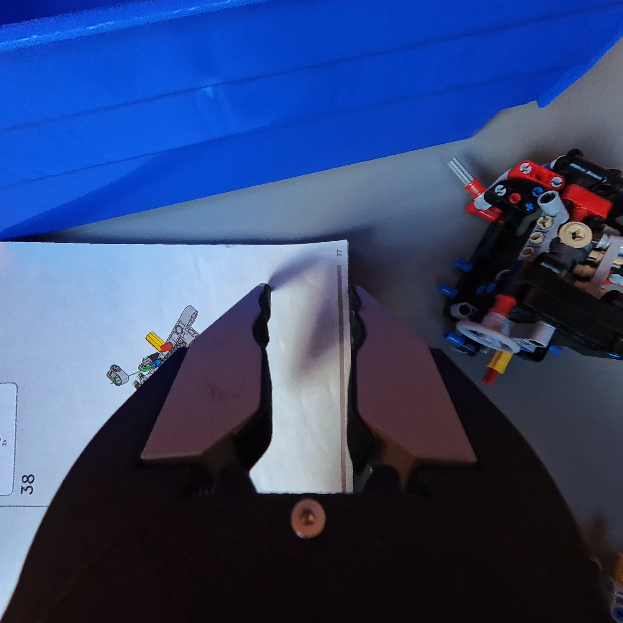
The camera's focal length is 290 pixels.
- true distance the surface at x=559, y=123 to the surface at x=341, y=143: 5.4in
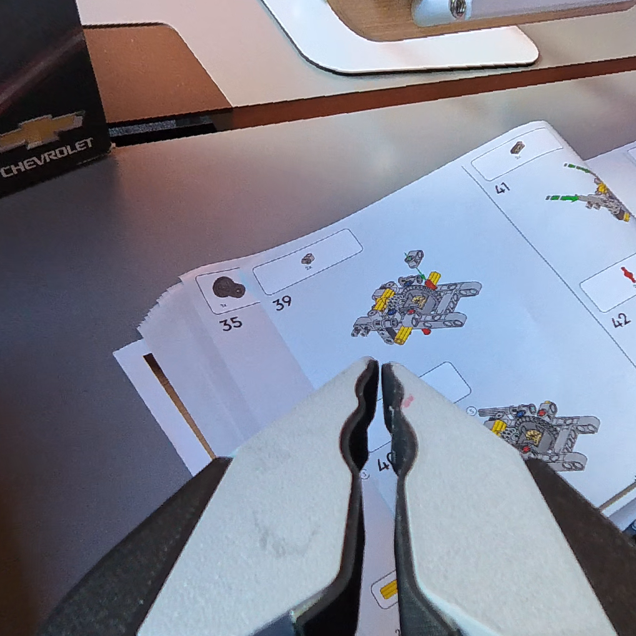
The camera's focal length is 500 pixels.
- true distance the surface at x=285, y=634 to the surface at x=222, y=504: 1.1in
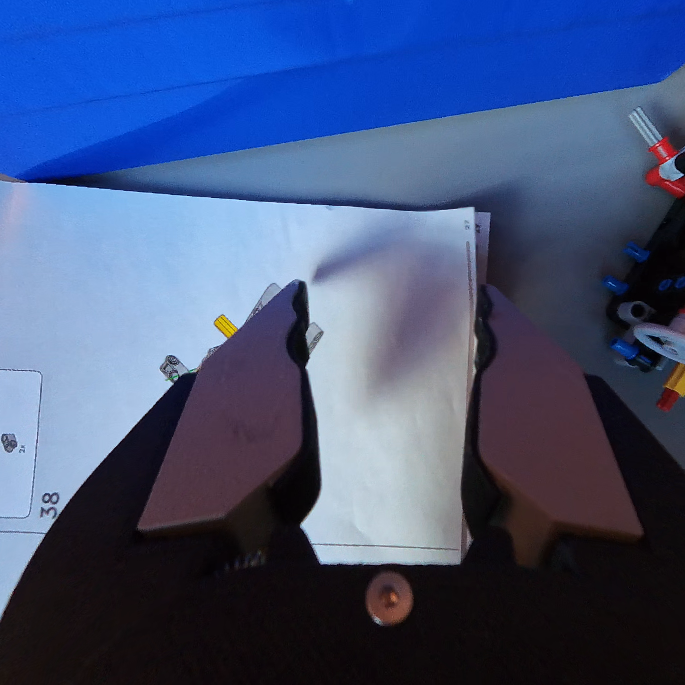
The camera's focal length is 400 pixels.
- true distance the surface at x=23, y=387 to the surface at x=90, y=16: 5.4in
